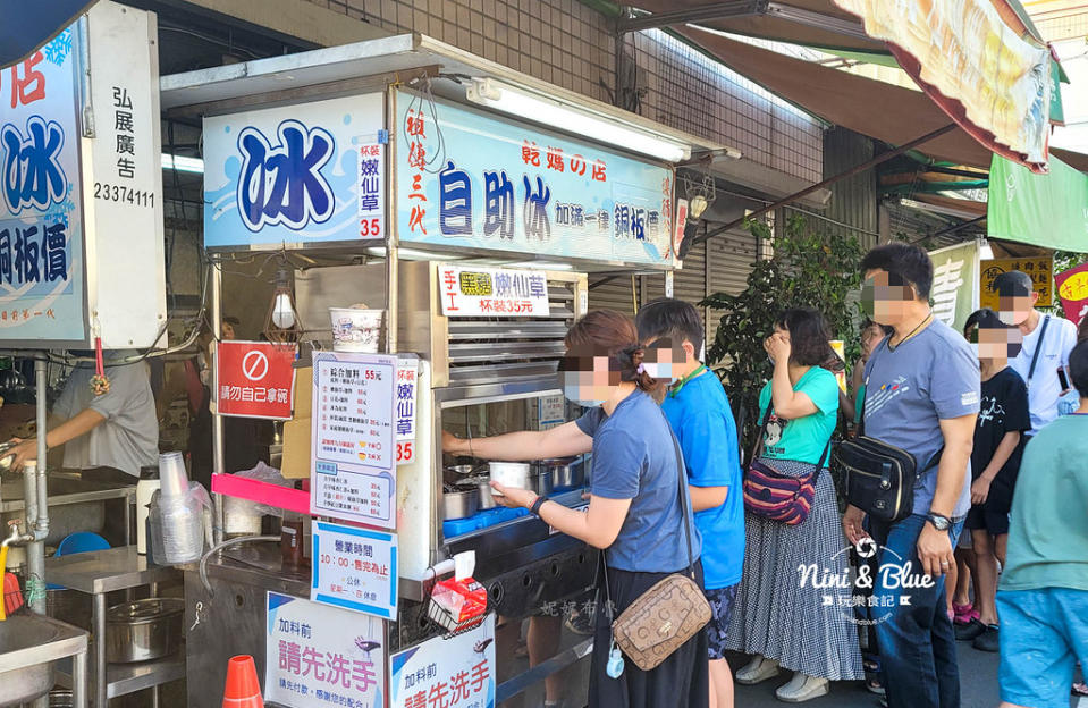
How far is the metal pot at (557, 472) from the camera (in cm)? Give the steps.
Edges: (533, 476), (586, 470)
Actual span ≈ 24.3 cm
Span in pixels = √((586 - 533)² + (476 - 470)²) = 53 px
Focal length ≈ 860 px
Depth = focal length · actual span / span in pixels = 860 · 24.3 / 53 = 394.3 cm
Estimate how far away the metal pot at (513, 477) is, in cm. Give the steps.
Edges: (489, 475), (530, 476)
Actual span ≈ 15.9 cm
Span in pixels = √((530 - 489)² + (476 - 475)²) = 41 px
Depth = focal length · actual span / span in pixels = 860 · 15.9 / 41 = 333.5 cm
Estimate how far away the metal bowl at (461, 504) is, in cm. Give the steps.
Edges: (442, 503), (479, 503)
Actual span ≈ 13.8 cm
Span in pixels = 479 - 442 = 37 px
Depth = focal length · actual span / span in pixels = 860 · 13.8 / 37 = 320.8 cm
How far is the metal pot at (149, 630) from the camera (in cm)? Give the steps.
Edges: (106, 630), (182, 630)
Actual span ≈ 31.1 cm
Span in pixels = 182 - 106 = 76 px
Depth = focal length · actual span / span in pixels = 860 · 31.1 / 76 = 351.9 cm
